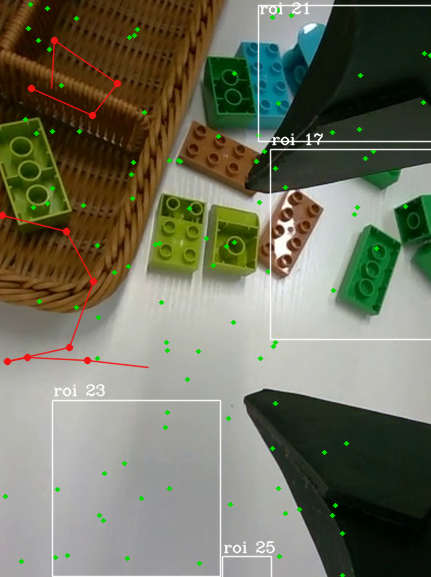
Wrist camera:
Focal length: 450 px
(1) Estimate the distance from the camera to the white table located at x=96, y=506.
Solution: 27.0 centimeters
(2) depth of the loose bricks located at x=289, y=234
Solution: 33.3 centimeters
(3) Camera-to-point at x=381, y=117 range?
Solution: 8.3 centimeters
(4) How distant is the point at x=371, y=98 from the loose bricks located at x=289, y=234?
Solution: 26.0 centimeters
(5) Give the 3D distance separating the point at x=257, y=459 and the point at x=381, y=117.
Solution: 26.5 centimeters
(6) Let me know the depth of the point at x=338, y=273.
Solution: 34.8 centimeters
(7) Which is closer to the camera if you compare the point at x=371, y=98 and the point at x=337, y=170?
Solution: the point at x=371, y=98
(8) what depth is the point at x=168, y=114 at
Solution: 26.6 centimeters
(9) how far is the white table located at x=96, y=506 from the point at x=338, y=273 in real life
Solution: 23.2 centimeters
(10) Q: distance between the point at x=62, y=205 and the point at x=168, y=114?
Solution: 8.5 centimeters
